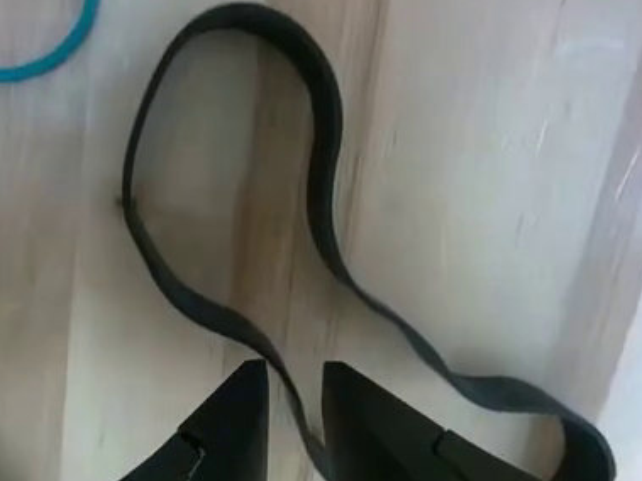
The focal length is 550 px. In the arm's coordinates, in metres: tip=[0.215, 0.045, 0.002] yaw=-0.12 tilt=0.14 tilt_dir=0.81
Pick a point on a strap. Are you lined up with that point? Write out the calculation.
Strap: at (500, 393)
Spot straight below the gripper: (295, 361)
Error right in the image ≈ 0.050 m
Error up in the image ≈ -0.010 m
Image right, in the arm's axes = (cos(yaw), sin(yaw)) = (cos(-0.12), sin(-0.12)) = (0.993, -0.120)
Image up, in the arm's axes = (-sin(yaw), cos(yaw)) = (0.120, 0.993)
Move = error right * image right + error up * image up = 0.050 * (0.993, -0.120) + (-0.010) * (0.120, 0.993) = (0.048, -0.016) m
Goal = tip + move = (0.215, 0.045) + (0.048, -0.016) = (0.263, 0.029) m
Length of the move = sqrt(0.048^2 + (-0.016)^2) = 0.051 m
Lined up (within 0.02 m)? 0.051 >= 0.02, so no
